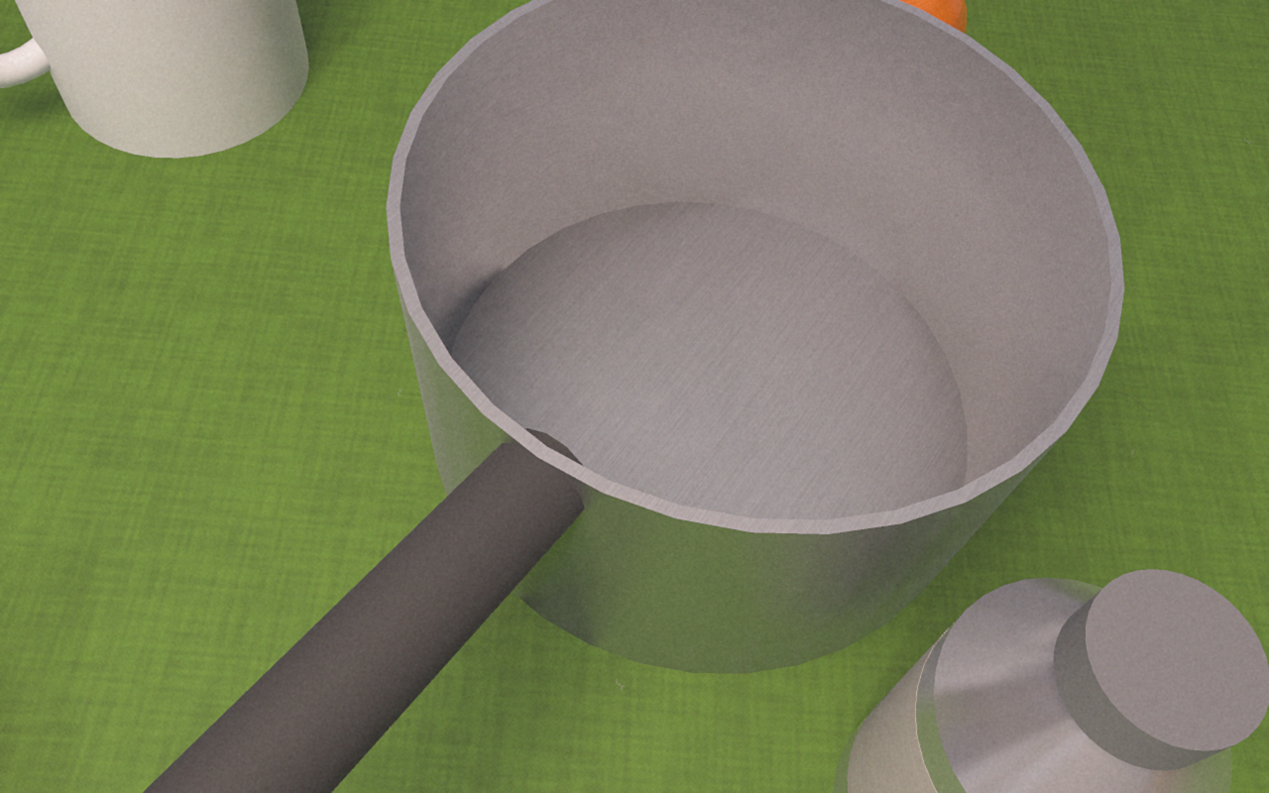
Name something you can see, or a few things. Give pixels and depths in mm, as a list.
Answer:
- pot (702,346): 343 mm

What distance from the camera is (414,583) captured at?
7.61 inches

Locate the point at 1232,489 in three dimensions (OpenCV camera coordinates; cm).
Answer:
(18.2, 2.8, 33.5)

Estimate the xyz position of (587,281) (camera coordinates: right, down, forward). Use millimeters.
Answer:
(-15, -37, 353)

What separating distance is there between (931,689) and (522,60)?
18.9 cm

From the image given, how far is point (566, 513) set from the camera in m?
0.217

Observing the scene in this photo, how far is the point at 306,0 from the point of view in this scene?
418 millimetres

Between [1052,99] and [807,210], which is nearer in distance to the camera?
[807,210]

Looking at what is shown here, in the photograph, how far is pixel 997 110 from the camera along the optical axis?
29.2cm

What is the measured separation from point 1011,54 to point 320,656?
366 mm

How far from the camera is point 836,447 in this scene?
0.328 m

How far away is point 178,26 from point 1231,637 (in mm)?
317

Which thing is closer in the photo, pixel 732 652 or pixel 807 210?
pixel 732 652

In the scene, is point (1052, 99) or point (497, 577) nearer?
point (497, 577)

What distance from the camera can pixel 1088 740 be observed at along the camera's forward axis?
0.606 feet

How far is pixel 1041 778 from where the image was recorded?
0.190 metres

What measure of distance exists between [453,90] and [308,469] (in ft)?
0.380

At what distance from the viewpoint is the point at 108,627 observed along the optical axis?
0.287 meters
